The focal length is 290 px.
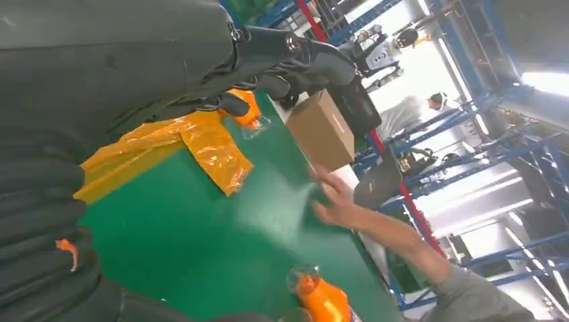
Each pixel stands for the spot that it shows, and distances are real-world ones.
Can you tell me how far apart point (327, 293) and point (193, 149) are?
32.5cm

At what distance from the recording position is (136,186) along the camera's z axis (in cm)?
33.7

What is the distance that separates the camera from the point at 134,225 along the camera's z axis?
310mm

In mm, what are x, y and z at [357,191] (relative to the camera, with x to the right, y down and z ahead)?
(316, 120, 1230)

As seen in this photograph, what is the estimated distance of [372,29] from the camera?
349.5cm

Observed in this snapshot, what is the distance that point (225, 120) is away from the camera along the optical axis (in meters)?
0.581

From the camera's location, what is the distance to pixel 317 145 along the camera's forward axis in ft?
2.977

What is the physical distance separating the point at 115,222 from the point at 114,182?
46mm

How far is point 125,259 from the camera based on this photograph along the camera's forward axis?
11.13 inches

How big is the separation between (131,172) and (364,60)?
3.683 metres

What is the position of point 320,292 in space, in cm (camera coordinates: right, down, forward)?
(6.3, 21.6, 48.5)

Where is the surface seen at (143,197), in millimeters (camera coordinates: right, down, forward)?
(-162, 40, 338)

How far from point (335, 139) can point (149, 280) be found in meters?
0.694

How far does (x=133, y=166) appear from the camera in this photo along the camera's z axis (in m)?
0.345

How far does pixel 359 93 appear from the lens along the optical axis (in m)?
1.922

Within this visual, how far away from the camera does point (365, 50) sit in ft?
11.704
